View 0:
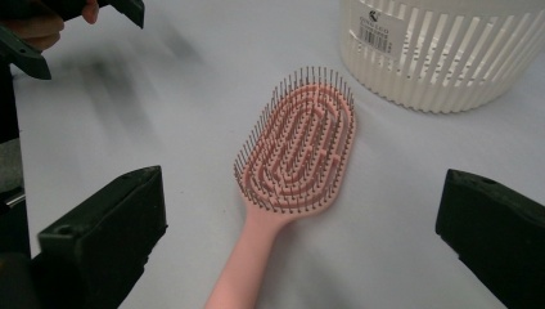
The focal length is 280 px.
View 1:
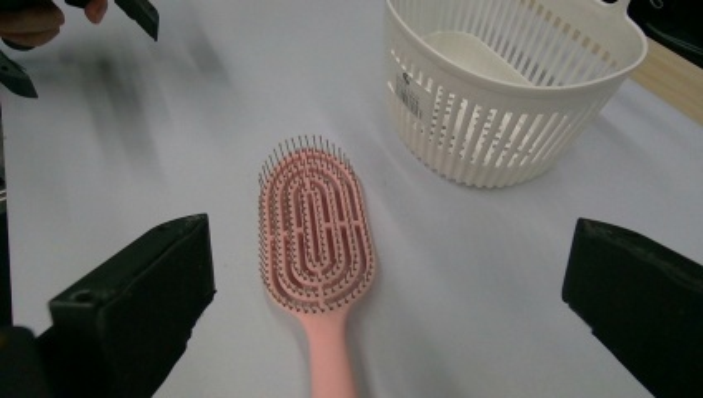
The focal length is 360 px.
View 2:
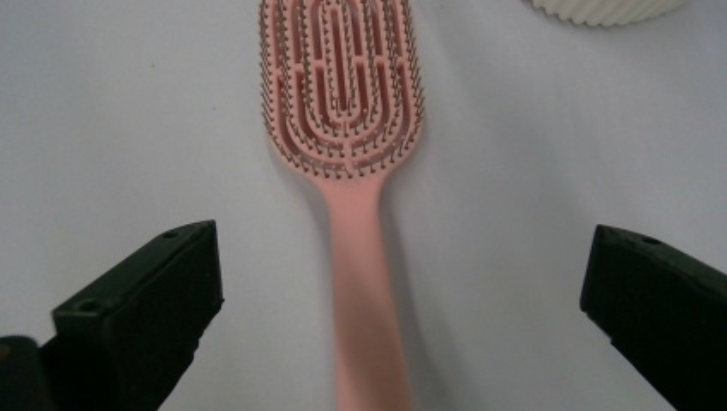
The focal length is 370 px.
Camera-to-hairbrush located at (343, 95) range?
170 mm
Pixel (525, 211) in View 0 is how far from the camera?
64 mm
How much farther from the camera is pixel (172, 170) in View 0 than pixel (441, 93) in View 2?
44 mm
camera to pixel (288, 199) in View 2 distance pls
173 mm
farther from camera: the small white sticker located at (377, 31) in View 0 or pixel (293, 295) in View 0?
the small white sticker located at (377, 31) in View 0
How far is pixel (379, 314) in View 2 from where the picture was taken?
141 mm
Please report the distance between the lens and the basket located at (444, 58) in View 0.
178 mm
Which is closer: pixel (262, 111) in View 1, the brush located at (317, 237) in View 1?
the brush located at (317, 237) in View 1
